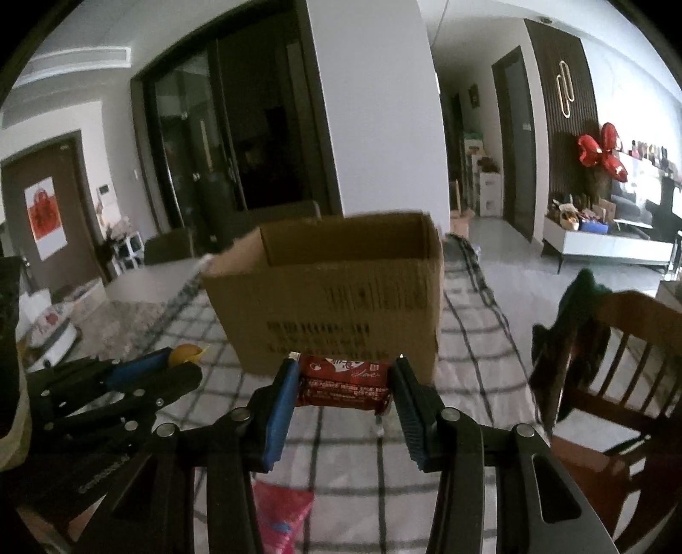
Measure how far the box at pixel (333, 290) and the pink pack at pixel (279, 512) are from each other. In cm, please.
Around 18.9 cm.
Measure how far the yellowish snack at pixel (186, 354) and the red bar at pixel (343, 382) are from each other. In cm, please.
Around 9.9 cm.
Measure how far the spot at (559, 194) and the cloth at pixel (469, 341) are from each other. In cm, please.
Around 239.0 cm.
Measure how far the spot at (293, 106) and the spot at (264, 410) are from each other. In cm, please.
Around 176.3 cm.
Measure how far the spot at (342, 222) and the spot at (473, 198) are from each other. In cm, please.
Around 354.3 cm.
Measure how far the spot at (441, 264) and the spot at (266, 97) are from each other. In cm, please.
Around 174.5 cm.
